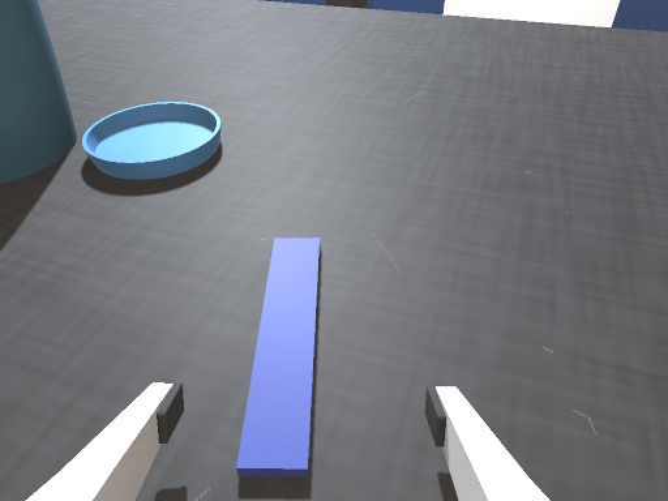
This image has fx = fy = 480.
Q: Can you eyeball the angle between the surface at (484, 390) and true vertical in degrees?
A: 90
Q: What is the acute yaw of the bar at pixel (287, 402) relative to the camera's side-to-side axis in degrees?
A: 89
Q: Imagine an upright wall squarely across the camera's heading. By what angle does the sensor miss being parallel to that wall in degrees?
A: 40
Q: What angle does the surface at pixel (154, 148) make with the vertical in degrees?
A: 90
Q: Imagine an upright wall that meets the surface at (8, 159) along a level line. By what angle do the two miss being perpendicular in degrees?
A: 83
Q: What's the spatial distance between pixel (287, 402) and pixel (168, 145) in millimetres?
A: 173
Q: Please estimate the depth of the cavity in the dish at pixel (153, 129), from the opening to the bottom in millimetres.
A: 8
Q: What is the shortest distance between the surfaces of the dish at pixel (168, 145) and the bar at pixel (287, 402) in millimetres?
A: 76
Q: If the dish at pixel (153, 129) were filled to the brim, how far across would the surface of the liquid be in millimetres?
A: 66
